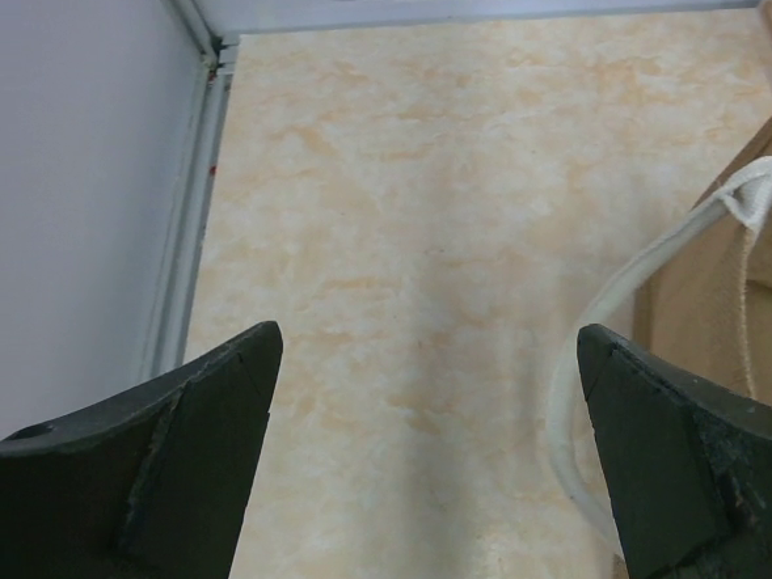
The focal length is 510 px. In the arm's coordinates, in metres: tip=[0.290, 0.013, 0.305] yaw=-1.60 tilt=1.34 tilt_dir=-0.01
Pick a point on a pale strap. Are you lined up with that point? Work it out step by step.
Pale strap: pixel (747, 195)
Spot straight below the gripper: (454, 459)
Error right in the picture ≈ 0.125 m
Error up in the picture ≈ 0.070 m
Picture right, in the arm's axes = (cos(yaw), sin(yaw)) = (cos(-1.60), sin(-1.60)) = (-0.029, -1.000)
Picture up, in the arm's axes = (-sin(yaw), cos(yaw)) = (1.000, -0.029)
Move = error right × picture right + error up × picture up = 0.125 × (-0.029, -1.000) + 0.070 × (1.000, -0.029) = (0.066, -0.127) m
Goal = tip + move = (0.290, 0.013) + (0.066, -0.127) = (0.356, -0.114) m
Length of the move = √(0.066² + (-0.127)²) = 0.143 m
Lined up (within 0.02 m)? 0.143 ≥ 0.02, so no
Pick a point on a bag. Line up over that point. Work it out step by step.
Bag: pixel (738, 303)
Spot straight below the gripper: (454, 459)
Error right in the picture ≈ 0.117 m
Error up in the picture ≈ 0.029 m
Picture right, in the arm's axes = (cos(yaw), sin(yaw)) = (cos(-1.60), sin(-1.60)) = (-0.029, -1.000)
Picture up, in the arm's axes = (-sin(yaw), cos(yaw)) = (1.000, -0.029)
Move = error right × picture right + error up × picture up = 0.117 × (-0.029, -1.000) + 0.029 × (1.000, -0.029) = (0.026, -0.118) m
Goal = tip + move = (0.290, 0.013) + (0.026, -0.118) = (0.316, -0.105) m
Length of the move = √(0.026² + (-0.118)²) = 0.121 m
Lined up already (within 0.02 m)? 0.121 ≥ 0.02, so no
